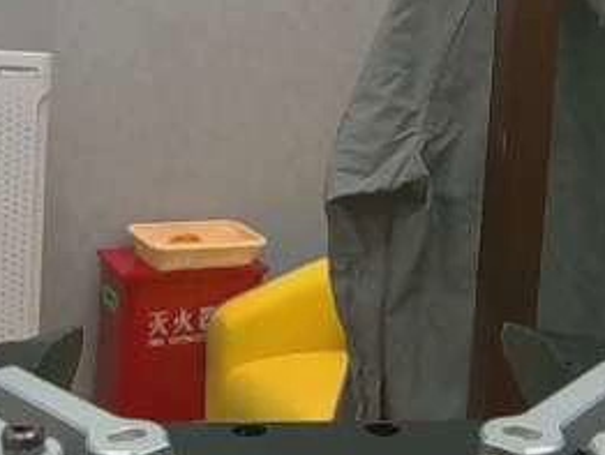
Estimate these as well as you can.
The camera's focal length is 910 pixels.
Quick one: depth of point (142, 51)? (in centimetres) A rough figure will do. Write numbers in words. Two hundred sixteen centimetres
How far off is point (211, 40) from whoever took this picture? (in centimetres) A rough figure will do. Write numbers in words. Two hundred twenty-four centimetres
Check whether point (155, 128) lies at a greater depth than point (26, 100). Write 1 for yes and 0 for no. 1
If you stretched a string from point (26, 100) straight to point (211, 220), how long would it be? (in centimetres) A rough figure will do. Write numbers in words. Seventy-eight centimetres
the depth at point (146, 79)? (in centimetres) A rough figure will do. Write numbers in words. Two hundred seventeen centimetres
Check which of point (1, 42) and point (211, 220) is farther from the camera. Point (211, 220)
